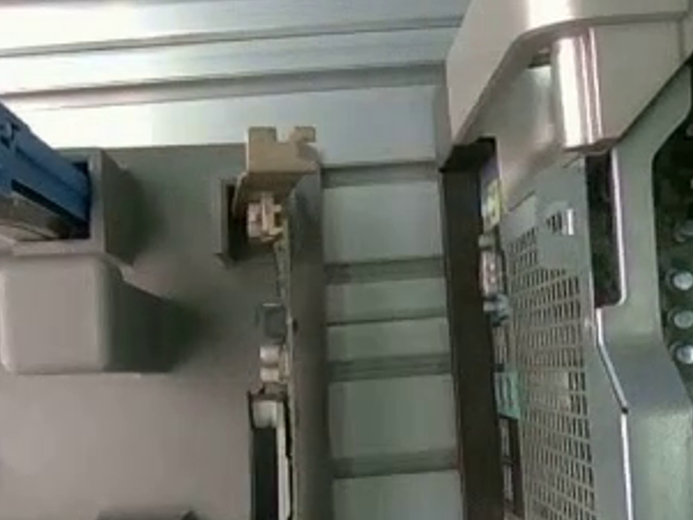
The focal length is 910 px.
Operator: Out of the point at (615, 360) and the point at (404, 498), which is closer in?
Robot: The point at (615, 360)
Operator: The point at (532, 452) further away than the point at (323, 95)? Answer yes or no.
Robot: No
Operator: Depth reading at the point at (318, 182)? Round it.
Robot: 15 inches
